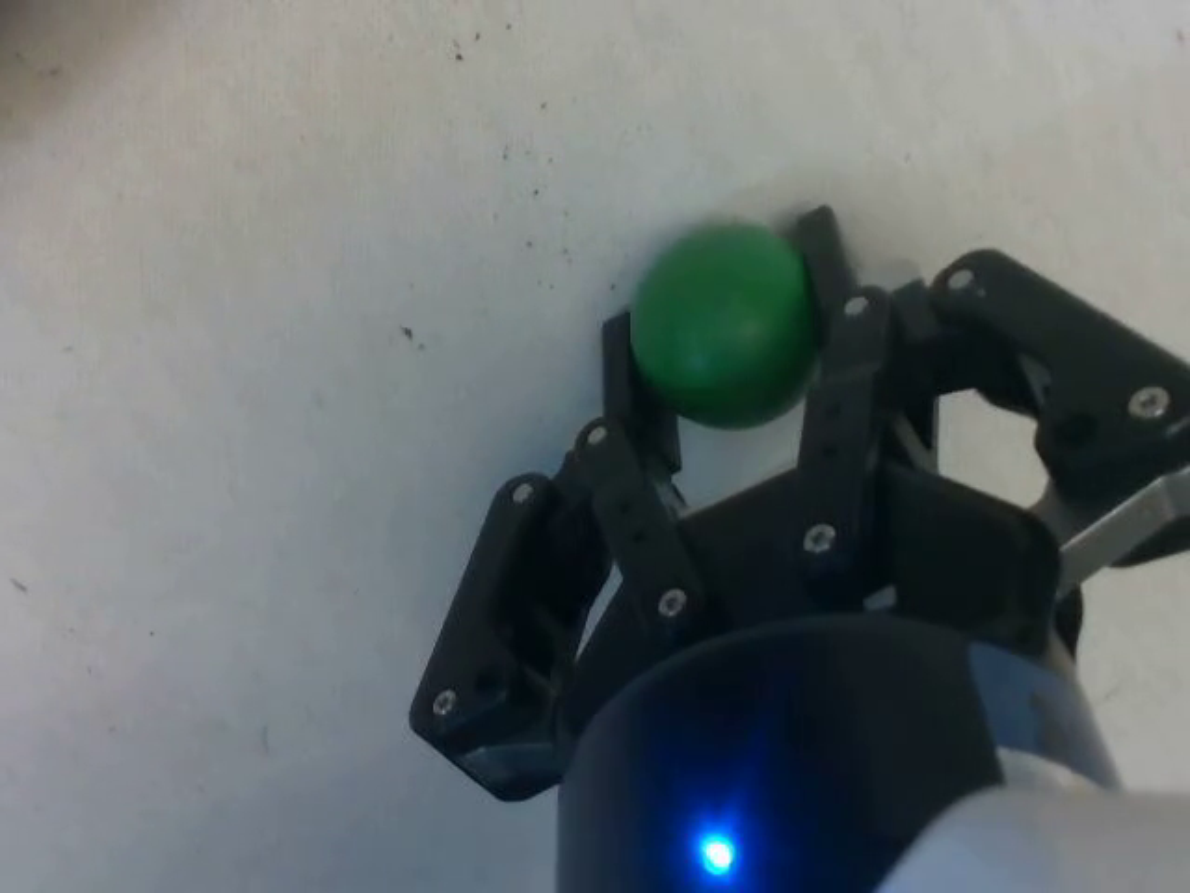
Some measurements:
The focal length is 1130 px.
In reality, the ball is 4cm wide.
